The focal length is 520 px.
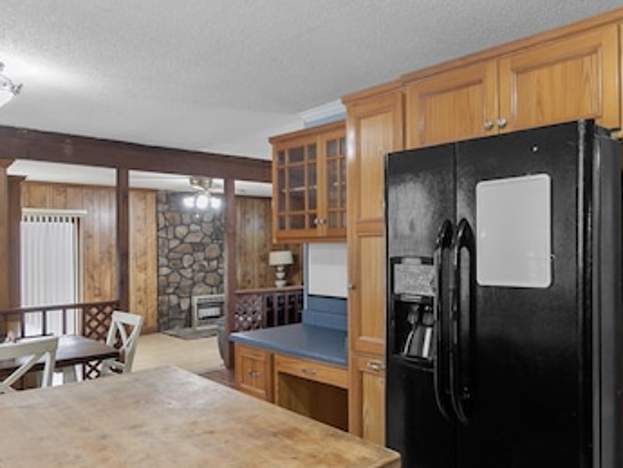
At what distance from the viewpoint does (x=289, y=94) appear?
12.4 feet

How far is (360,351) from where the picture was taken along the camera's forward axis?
2.60 m

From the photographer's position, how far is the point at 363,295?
2592 millimetres

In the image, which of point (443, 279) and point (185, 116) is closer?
point (443, 279)

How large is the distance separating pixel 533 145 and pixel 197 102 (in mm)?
2919

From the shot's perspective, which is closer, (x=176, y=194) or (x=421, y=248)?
(x=421, y=248)

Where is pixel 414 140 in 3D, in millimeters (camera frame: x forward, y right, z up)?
(2313, 472, 422)

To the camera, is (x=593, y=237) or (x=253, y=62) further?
(x=253, y=62)

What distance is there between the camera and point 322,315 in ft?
13.1

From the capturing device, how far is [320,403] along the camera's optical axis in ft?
11.4

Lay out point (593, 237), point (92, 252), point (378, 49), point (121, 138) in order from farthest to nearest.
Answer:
point (92, 252) → point (121, 138) → point (378, 49) → point (593, 237)

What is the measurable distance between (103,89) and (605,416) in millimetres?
3542

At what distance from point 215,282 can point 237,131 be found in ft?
17.1

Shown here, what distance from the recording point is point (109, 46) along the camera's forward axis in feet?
9.73

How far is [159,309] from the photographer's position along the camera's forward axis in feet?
30.5

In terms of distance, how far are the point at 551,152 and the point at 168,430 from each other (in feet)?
4.64

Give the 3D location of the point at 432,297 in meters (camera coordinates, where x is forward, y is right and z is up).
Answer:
(2.01, 0.48, -0.25)

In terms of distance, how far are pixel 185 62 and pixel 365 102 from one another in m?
1.15

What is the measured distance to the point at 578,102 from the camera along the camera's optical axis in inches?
66.8

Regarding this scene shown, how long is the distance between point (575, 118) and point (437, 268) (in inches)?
28.5

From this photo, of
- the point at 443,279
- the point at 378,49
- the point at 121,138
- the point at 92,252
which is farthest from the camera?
the point at 92,252

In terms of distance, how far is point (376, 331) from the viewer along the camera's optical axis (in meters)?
2.51

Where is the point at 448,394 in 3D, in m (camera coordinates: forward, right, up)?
(1.88, 0.51, -0.60)
